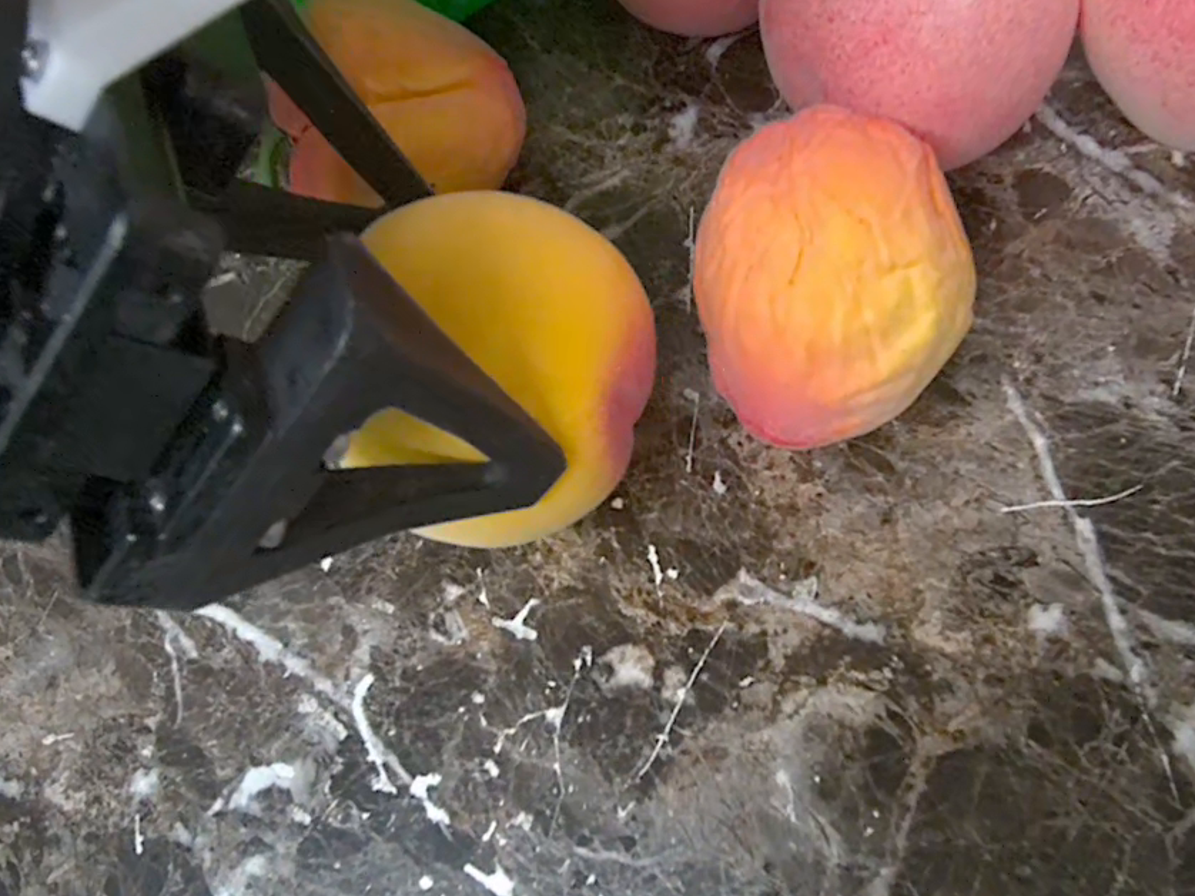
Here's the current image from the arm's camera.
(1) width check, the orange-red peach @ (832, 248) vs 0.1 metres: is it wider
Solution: no
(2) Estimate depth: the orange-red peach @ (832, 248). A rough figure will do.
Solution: 0.21 metres
